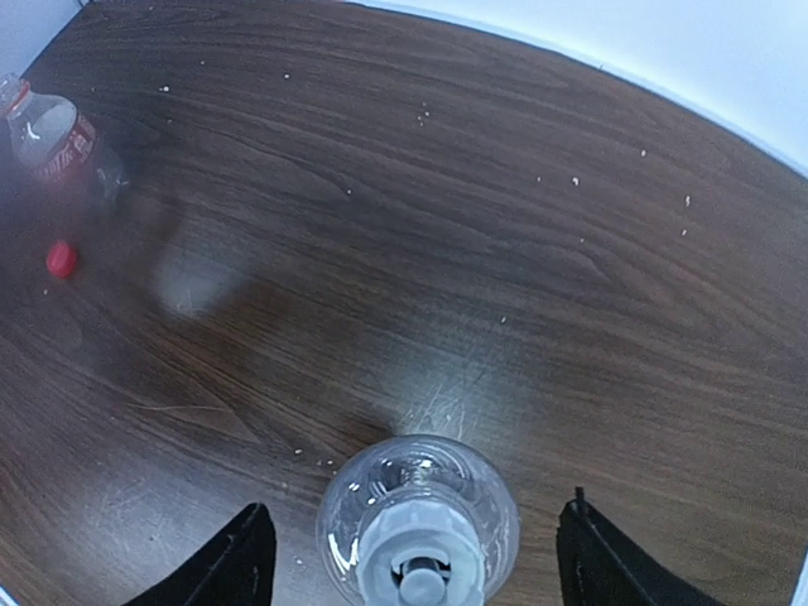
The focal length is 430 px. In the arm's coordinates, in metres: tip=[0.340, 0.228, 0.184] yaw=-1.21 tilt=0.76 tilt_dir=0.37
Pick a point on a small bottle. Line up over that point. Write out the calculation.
Small bottle: pixel (419, 516)
Going straight down, the gripper lands at: (417, 529)
Error right in the picture ≈ 0.000 m
Error up in the picture ≈ 0.003 m
Picture right, in the arm's axes = (cos(yaw), sin(yaw)) = (cos(-1.21), sin(-1.21)) = (0.353, -0.936)
Picture up, in the arm's axes = (-sin(yaw), cos(yaw)) = (0.936, 0.353)
Move = error right × picture right + error up × picture up = 0.000 × (0.353, -0.936) + 0.003 × (0.936, 0.353) = (0.003, 0.001) m
Target = tip + move = (0.340, 0.228) + (0.003, 0.001) = (0.343, 0.229) m
Length of the move = √(0.003² + 0.001²) = 0.003 m
Already lined up (within 0.02 m)? 0.003 < 0.02, so yes
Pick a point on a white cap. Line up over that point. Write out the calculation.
White cap: pixel (422, 558)
Going straight down, the gripper lands at: (417, 529)
Error right in the picture ≈ 0.001 m
Error up in the picture ≈ -0.005 m
Picture right, in the arm's axes = (cos(yaw), sin(yaw)) = (cos(-1.21), sin(-1.21)) = (0.353, -0.936)
Picture up, in the arm's axes = (-sin(yaw), cos(yaw)) = (0.936, 0.353)
Move = error right × picture right + error up × picture up = 0.001 × (0.353, -0.936) + (-0.005) × (0.936, 0.353) = (-0.004, -0.003) m
Target = tip + move = (0.340, 0.228) + (-0.004, -0.003) = (0.336, 0.225) m
Length of the move = √((-0.004)² + (-0.003)²) = 0.005 m
Already lined up (within 0.02 m)? 0.005 < 0.02, so yes
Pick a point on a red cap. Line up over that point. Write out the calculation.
Red cap: pixel (63, 258)
Going straight down, the gripper lands at: (417, 529)
Error right in the picture ≈ -0.307 m
Error up in the picture ≈ 0.159 m
Picture right, in the arm's axes = (cos(yaw), sin(yaw)) = (cos(-1.21), sin(-1.21)) = (0.353, -0.936)
Picture up, in the arm's axes = (-sin(yaw), cos(yaw)) = (0.936, 0.353)
Move = error right × picture right + error up × picture up = -0.307 × (0.353, -0.936) + 0.159 × (0.936, 0.353) = (0.040, 0.343) m
Target = tip + move = (0.340, 0.228) + (0.040, 0.343) = (0.380, 0.571) m
Length of the move = √(0.040² + 0.343²) = 0.345 m
Already lined up (within 0.02 m)? 0.345 ≥ 0.02, so no
